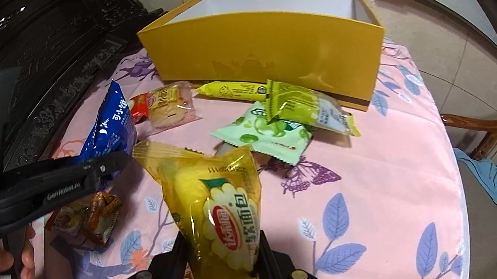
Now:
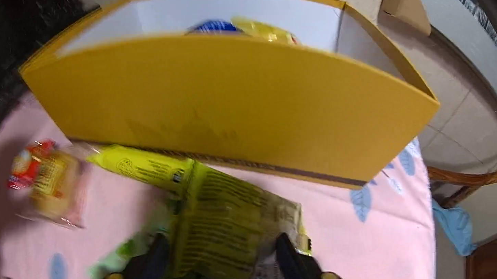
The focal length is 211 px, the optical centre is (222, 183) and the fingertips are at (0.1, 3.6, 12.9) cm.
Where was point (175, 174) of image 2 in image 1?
[258, 89]
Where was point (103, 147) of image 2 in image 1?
[194, 83]
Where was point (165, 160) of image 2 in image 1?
[251, 83]
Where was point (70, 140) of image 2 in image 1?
[167, 85]
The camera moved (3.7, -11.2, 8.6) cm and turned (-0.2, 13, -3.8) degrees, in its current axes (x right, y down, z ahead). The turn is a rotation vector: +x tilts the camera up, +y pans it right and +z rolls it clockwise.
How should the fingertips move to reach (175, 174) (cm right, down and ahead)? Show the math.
Match in image 1: (258, 89)
Lens distortion: too large to triangulate
Estimated depth ≈ 15.9 cm
Right of the camera ≈ -3.7 cm
Down from the camera ≈ -0.7 cm
From the fingertips = (right, down, depth) - fingertips = (-3.7, -0.7, 15.9) - (0.1, 3.6, 12.9) = (-3.8, -4.3, 3.0) cm
Between the fingers? no
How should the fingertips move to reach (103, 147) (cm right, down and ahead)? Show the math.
Match in image 1: (194, 83)
Lens distortion: too large to triangulate
Estimated depth ≈ 19.3 cm
Right of the camera ≈ -12.5 cm
Down from the camera ≈ -3.8 cm
From the fingertips = (right, down, depth) - fingertips = (-12.5, -3.8, 19.3) - (0.1, 3.6, 12.9) = (-12.6, -7.4, 6.4) cm
Between the fingers? no
